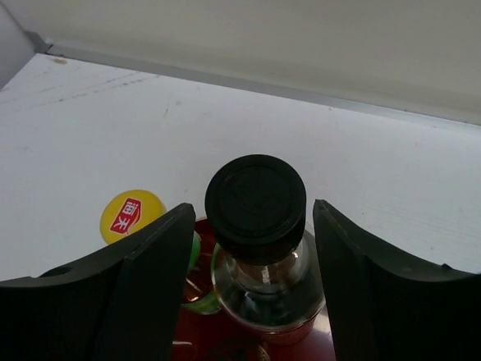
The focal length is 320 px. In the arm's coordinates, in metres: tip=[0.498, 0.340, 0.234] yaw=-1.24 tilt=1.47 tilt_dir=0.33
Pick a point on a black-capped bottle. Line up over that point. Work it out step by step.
Black-capped bottle: pixel (255, 193)
Spot straight below the gripper: (253, 208)
Error right in the image ≈ 0.005 m
Error up in the image ≈ -0.013 m, after correcting for the viewing angle (in raw pixels, the point is above the landing spot)
Image right, in the arm's axes = (cos(yaw), sin(yaw)) = (cos(-1.24), sin(-1.24)) = (0.325, -0.946)
Image up, in the arm's axes = (-sin(yaw), cos(yaw)) = (0.946, 0.325)
Move = error right * image right + error up * image up = 0.005 * (0.325, -0.946) + (-0.013) * (0.946, 0.325) = (-0.011, -0.009) m
Goal = tip + move = (0.498, 0.340) + (-0.011, -0.009) = (0.487, 0.331) m
Length of the move = sqrt((-0.011)^2 + (-0.009)^2) = 0.014 m
Lined up before the move (within 0.02 m)? 0.014 < 0.02, so yes
